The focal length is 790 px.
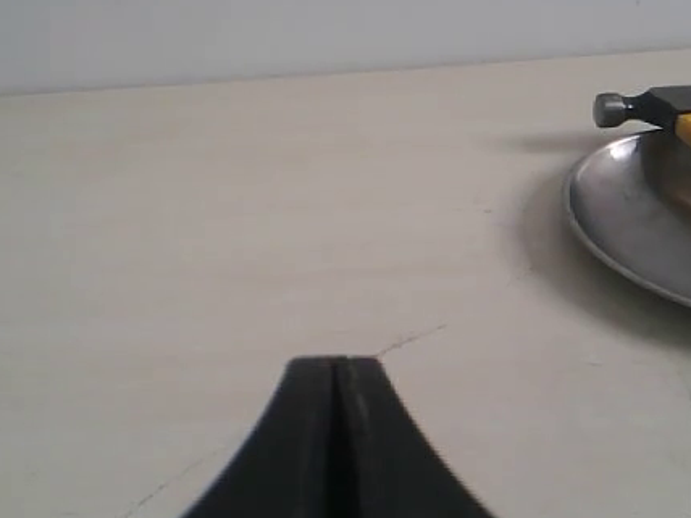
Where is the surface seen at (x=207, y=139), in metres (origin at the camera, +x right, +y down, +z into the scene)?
(-0.106, -0.092, 0.603)

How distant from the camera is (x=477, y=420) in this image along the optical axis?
0.359 m

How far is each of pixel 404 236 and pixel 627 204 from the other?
135 millimetres

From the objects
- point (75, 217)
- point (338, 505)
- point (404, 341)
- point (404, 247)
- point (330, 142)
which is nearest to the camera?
point (338, 505)

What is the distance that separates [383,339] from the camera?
1.332 feet

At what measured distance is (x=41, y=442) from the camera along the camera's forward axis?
0.367 m

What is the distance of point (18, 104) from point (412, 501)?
2.251 ft

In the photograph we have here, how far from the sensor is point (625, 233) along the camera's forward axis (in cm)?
45.7

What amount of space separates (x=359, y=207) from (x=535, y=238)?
0.112 metres

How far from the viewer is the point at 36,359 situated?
1.353ft

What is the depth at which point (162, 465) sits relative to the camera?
35.1 centimetres

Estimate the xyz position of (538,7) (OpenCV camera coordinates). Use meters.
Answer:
(0.162, -0.212, 0.661)

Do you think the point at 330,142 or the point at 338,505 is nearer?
the point at 338,505

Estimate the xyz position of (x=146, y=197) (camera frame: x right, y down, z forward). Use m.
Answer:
(-0.136, -0.042, 0.537)

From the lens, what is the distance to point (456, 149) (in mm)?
565

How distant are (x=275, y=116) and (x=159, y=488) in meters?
0.356

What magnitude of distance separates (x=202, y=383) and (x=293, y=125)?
279mm

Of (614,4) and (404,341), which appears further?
(614,4)

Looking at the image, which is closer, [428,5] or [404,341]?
[404,341]

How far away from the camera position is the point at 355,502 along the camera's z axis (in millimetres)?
84

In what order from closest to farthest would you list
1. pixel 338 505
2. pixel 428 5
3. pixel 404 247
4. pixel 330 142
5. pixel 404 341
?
pixel 338 505, pixel 404 341, pixel 404 247, pixel 330 142, pixel 428 5

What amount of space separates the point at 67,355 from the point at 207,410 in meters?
0.091

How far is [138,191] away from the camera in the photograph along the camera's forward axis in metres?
0.546
